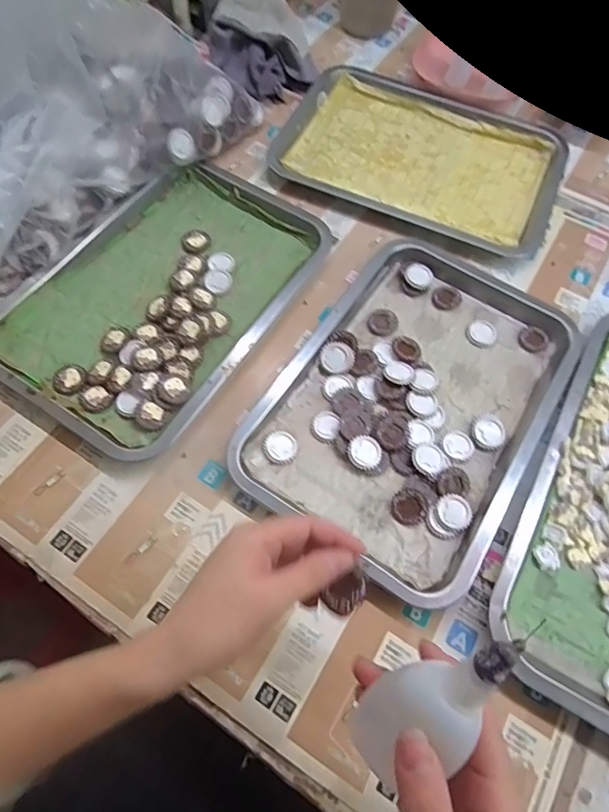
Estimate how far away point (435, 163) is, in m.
0.54
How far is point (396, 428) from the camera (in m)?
0.41
